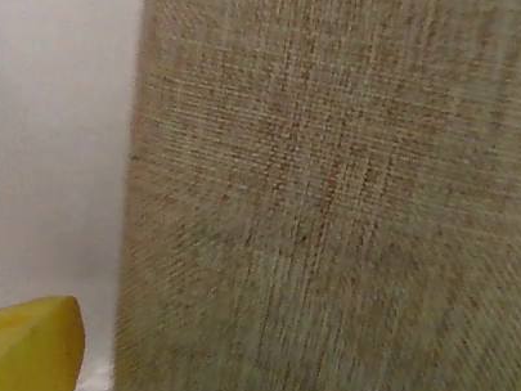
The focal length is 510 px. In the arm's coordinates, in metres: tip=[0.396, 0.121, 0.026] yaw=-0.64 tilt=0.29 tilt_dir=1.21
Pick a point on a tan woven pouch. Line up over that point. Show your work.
Tan woven pouch: at (314, 306)
Spot straight below the gripper: (283, 323)
Gap right in the picture ~ 0.006 m
Gap up in the picture ~ 0.016 m
Picture right, in the arm's axes = (cos(yaw), sin(yaw)) = (cos(-0.64), sin(-0.64)) = (0.802, -0.597)
Picture up, in the arm's axes = (-sin(yaw), cos(yaw)) = (0.597, 0.802)
Move = gap right * picture right + gap up * picture up = 0.006 * (0.802, -0.597) + 0.016 * (0.597, 0.802) = (0.014, 0.009) m
Target = tip + move = (0.396, 0.121) + (0.014, 0.009) = (0.410, 0.130) m
Length of the move = sqrt(0.014**2 + 0.009**2) = 0.017 m
Lined up before the move (within 0.02 m)? 0.017 < 0.02, so yes
